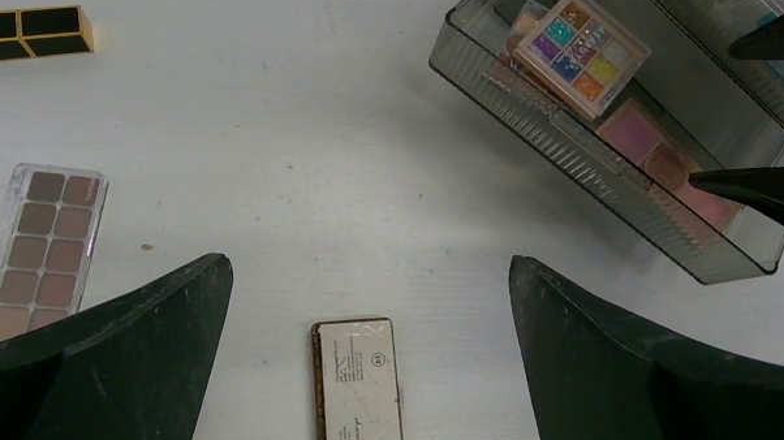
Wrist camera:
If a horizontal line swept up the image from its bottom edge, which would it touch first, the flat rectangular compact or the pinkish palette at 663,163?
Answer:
the flat rectangular compact
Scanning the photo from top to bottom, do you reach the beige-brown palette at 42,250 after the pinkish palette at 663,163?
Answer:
yes
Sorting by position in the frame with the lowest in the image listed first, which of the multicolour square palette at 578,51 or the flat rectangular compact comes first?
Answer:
the flat rectangular compact
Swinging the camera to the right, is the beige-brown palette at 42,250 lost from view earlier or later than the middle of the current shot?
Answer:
earlier
